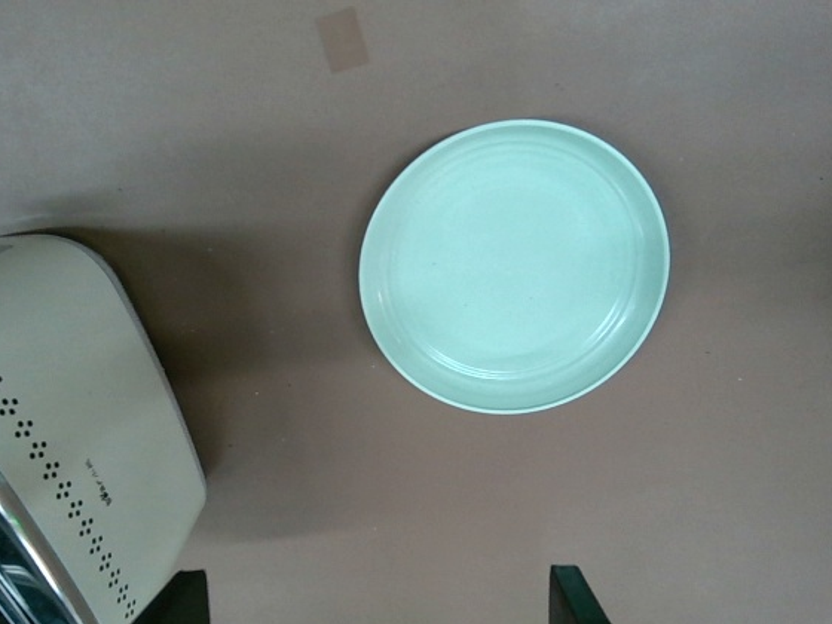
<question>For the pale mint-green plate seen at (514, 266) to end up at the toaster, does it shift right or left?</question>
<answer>left</answer>
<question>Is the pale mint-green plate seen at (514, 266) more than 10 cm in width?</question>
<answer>yes</answer>
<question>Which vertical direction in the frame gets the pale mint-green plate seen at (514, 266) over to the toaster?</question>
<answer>down</answer>
